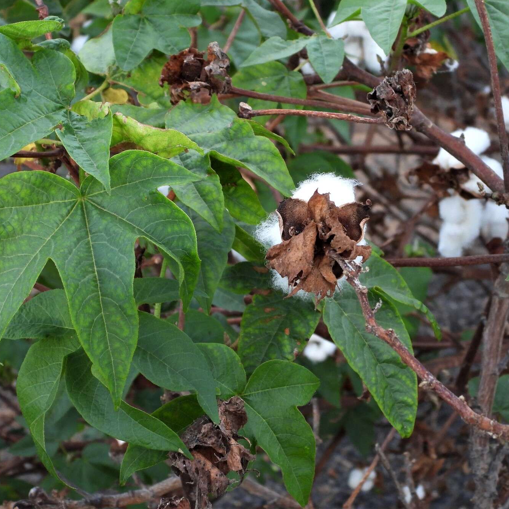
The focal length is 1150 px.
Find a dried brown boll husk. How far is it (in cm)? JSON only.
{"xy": [318, 242], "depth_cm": 44.5}
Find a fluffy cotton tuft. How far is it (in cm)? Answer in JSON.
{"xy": [304, 193], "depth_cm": 46.6}
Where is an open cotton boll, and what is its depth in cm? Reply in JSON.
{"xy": [471, 143], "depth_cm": 68.0}
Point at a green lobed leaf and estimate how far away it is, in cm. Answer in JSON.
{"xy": [82, 251], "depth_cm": 44.3}
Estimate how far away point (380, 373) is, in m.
0.489
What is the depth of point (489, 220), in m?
0.677
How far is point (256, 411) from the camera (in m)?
0.486
